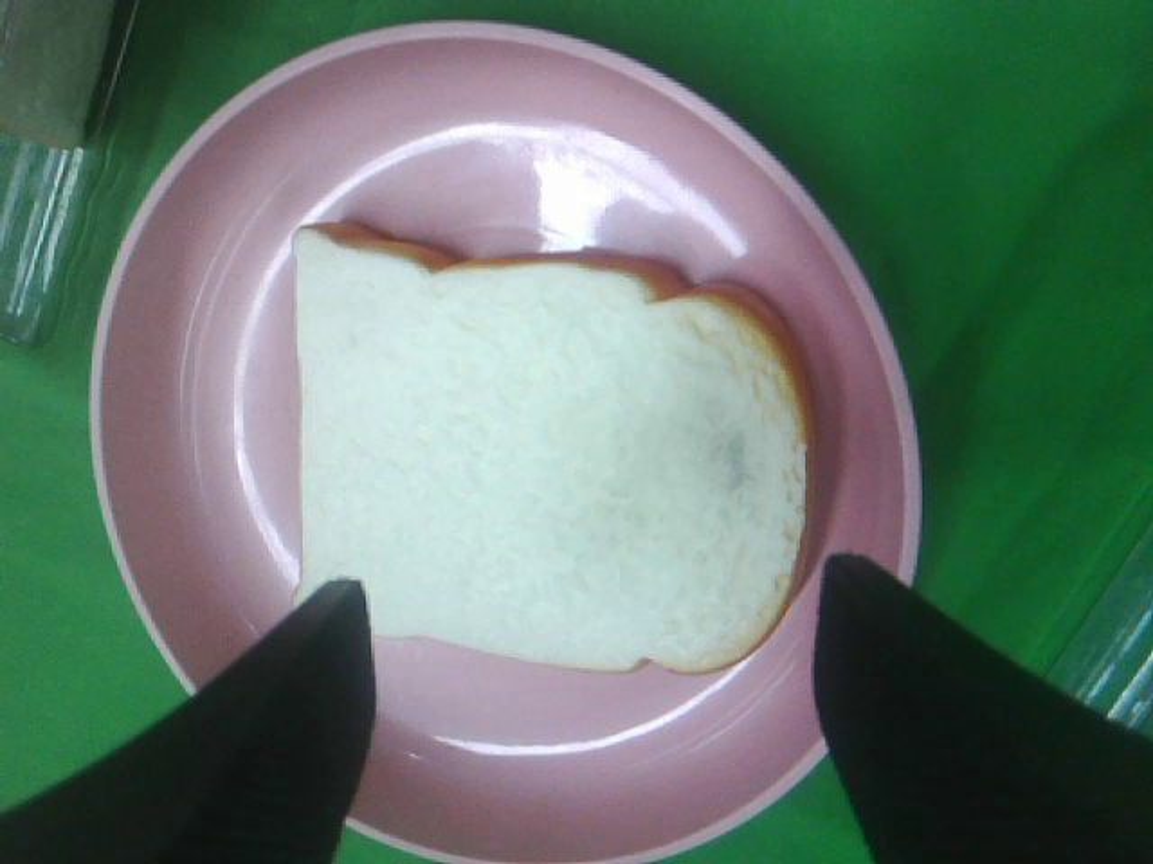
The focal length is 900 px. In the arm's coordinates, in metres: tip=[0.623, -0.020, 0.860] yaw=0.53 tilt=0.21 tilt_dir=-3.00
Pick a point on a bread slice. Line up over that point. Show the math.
Bread slice: at (553, 459)
Where the gripper would land: (646, 421)
Error right in the image ≈ -0.022 m
Error up in the image ≈ -0.012 m
Image right, in the arm's axes = (cos(yaw), sin(yaw)) = (cos(0.53), sin(0.53)) = (0.863, 0.506)
Image up, in the arm's axes = (-sin(yaw), cos(yaw)) = (-0.506, 0.863)
Move = error right * image right + error up * image up = -0.022 * (0.863, 0.506) + (-0.012) * (-0.506, 0.863) = (-0.013, -0.021) m
Target = tip + move = (0.623, -0.020) + (-0.013, -0.021) = (0.610, -0.041) m
Distance to move = sqrt((-0.013)^2 + (-0.021)^2) = 0.025 m
Lined up before moving (within 0.02 m)? 0.025 >= 0.02, so no
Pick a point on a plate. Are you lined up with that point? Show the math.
Plate: at (462, 135)
Where the gripper would land: (646, 421)
Error right in the image ≈ -0.050 m
Error up in the image ≈ 0.063 m
Image right, in the arm's axes = (cos(yaw), sin(yaw)) = (cos(0.53), sin(0.53)) = (0.863, 0.506)
Image up, in the arm's axes = (-sin(yaw), cos(yaw)) = (-0.506, 0.863)
Move = error right * image right + error up * image up = -0.050 * (0.863, 0.506) + 0.063 * (-0.506, 0.863) = (-0.075, 0.029) m
Target = tip + move = (0.623, -0.020) + (-0.075, 0.029) = (0.548, 0.009) m
Distance to move = sqrt((-0.075)^2 + 0.029^2) = 0.080 m
Lined up (within 0.02 m)? 0.080 >= 0.02, so no
